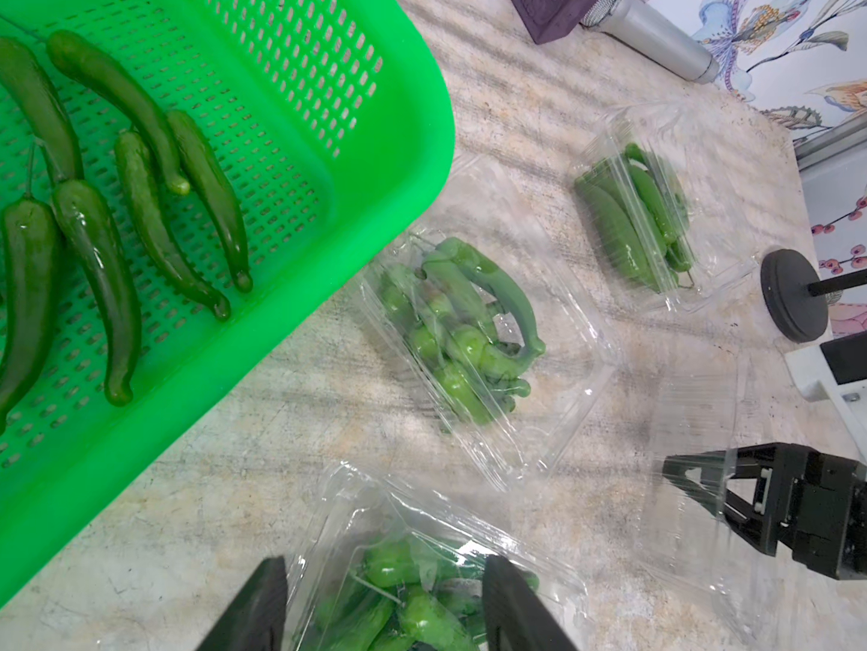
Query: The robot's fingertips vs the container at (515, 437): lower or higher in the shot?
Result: lower
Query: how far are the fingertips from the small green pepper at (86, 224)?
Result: approximately 20.3 cm
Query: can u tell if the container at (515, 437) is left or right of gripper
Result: right
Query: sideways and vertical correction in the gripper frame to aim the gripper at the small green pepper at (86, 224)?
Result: left 14.2 cm, up 5.2 cm
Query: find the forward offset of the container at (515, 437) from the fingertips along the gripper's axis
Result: approximately 18.3 cm
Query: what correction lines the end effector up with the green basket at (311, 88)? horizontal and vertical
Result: left 4.7 cm, up 11.1 cm
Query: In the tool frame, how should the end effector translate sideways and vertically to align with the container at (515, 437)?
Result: right 9.7 cm, down 10.4 cm
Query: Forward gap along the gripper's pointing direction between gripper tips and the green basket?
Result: approximately 22.9 cm
